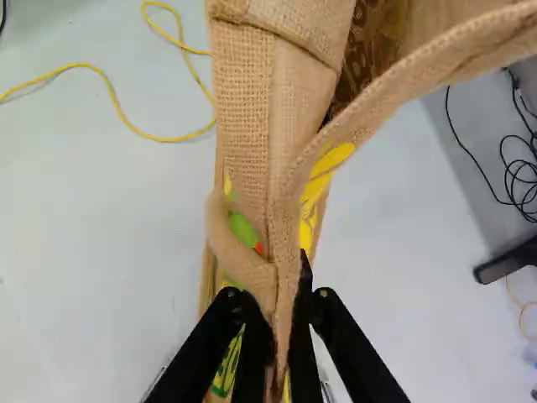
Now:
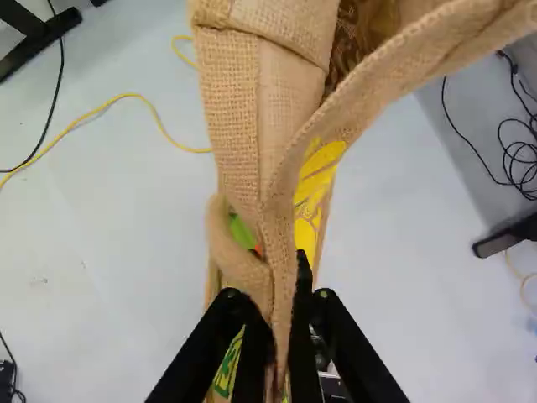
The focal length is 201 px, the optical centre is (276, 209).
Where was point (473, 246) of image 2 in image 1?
[474, 270]
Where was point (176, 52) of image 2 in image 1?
[146, 20]
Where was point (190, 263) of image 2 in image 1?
[143, 281]
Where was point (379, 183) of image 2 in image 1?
[378, 194]
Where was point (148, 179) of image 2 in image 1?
[95, 170]
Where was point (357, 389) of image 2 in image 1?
on the gripper
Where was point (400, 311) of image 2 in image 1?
[396, 344]
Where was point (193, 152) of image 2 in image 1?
[157, 141]
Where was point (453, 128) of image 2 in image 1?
[456, 140]
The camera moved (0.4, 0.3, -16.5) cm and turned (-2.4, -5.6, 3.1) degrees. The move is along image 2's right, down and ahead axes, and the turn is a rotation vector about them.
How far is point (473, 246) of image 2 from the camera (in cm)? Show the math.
In image 1: (474, 270)
Lens distortion: small
With the camera's turn undone = (474, 270) rotated by (2.4, 5.6, -3.1) degrees = (518, 255)
Shift in x = 518 - 473 = 45 px
Pixels from centre = 518 - 276 = 242 px
Depth = (focal length * move right - pixels from centre * move ahead) / shift = (201 * 0.4 - 242 * (-16.5)) / 45 = (80.4 - (-3993)) / 45 = 4073.4 / 45 = 90.5 cm
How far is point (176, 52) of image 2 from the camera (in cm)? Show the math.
In image 1: (146, 20)
Lens distortion: too large to triangulate
Estimated depth: about 93.5 cm
